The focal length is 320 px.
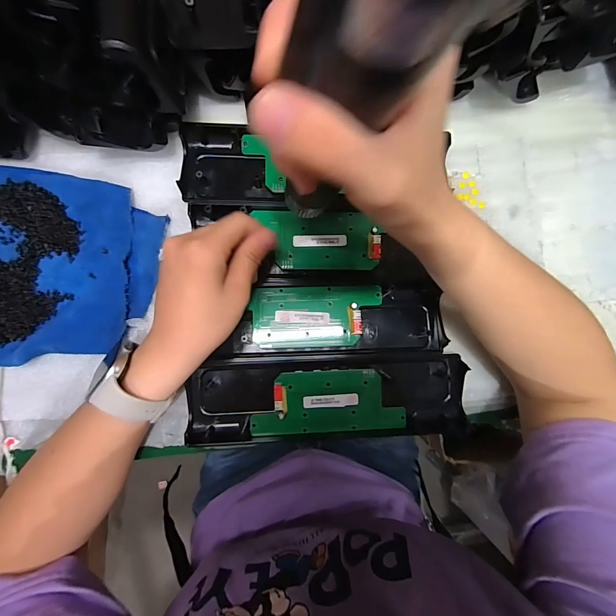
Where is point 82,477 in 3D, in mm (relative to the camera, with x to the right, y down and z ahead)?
(-164, 123, 236)

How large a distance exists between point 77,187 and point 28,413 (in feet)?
0.673

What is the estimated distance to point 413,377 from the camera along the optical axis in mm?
306

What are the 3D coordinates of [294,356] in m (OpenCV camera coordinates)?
(-0.012, 0.044, 0.298)

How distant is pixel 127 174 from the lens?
301 mm

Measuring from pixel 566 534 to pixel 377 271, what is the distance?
221mm

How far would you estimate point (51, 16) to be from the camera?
0.688ft

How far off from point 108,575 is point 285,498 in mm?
1002

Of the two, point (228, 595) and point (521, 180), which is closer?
point (228, 595)

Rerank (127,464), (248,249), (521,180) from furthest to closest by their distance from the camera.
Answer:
(521,180) → (127,464) → (248,249)

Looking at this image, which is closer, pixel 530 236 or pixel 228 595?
pixel 228 595

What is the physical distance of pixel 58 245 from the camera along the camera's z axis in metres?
0.289

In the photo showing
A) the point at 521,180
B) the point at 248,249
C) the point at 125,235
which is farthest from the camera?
the point at 521,180

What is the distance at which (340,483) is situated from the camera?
0.399m

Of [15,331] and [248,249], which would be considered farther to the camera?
[15,331]

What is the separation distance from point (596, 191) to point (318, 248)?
0.285 m

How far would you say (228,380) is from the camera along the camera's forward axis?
11.50 inches

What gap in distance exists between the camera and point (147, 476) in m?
1.042

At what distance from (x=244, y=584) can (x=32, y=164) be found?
15.83 inches

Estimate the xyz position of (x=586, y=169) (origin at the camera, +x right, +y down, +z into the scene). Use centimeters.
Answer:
(27.7, -13.8, 32.2)

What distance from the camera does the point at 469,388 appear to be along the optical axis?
0.313 m

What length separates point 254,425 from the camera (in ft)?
0.941

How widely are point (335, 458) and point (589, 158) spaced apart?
438 mm
